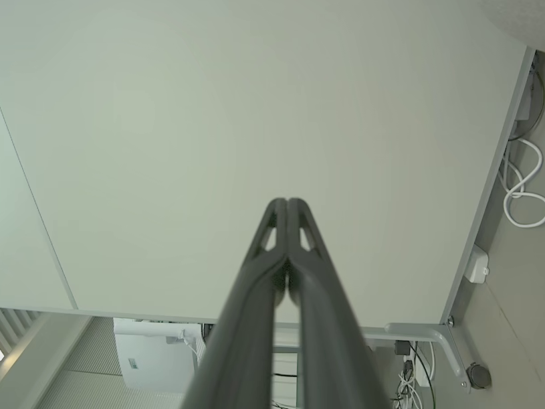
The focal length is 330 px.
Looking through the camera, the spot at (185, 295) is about 102.8 cm away.
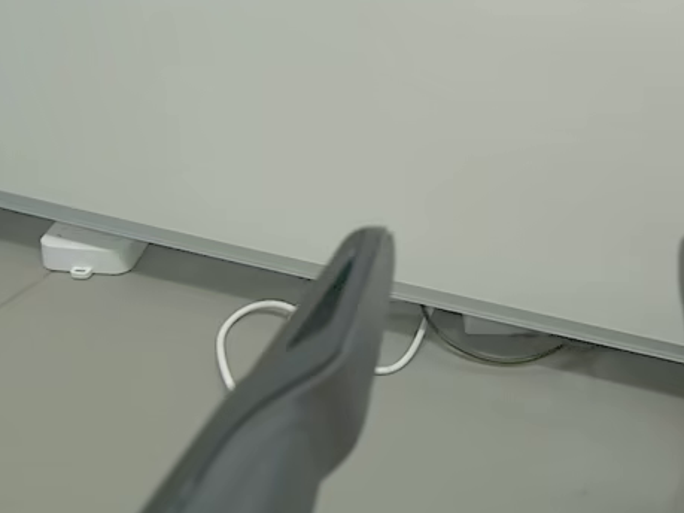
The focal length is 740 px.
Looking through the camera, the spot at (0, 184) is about 87.4 cm away.
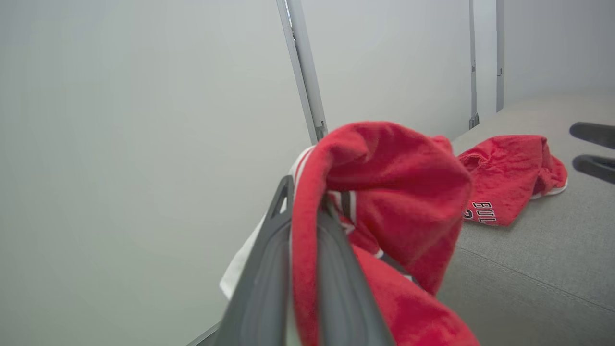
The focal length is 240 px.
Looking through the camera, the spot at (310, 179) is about 7.4 cm away.
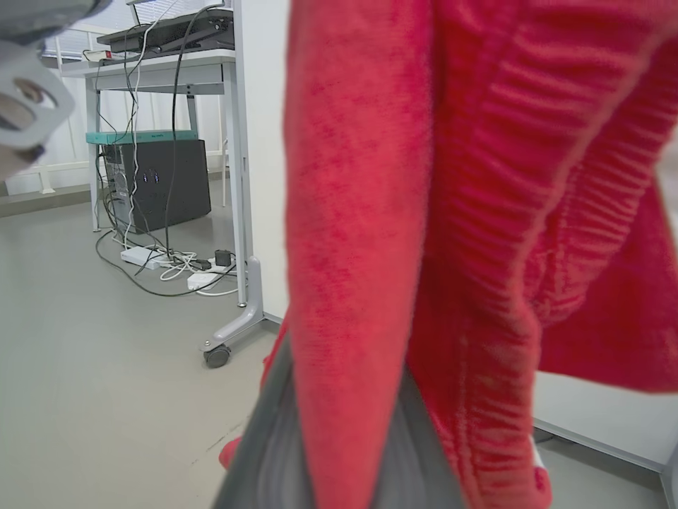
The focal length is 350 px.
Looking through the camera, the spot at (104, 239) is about 176.9 cm away.
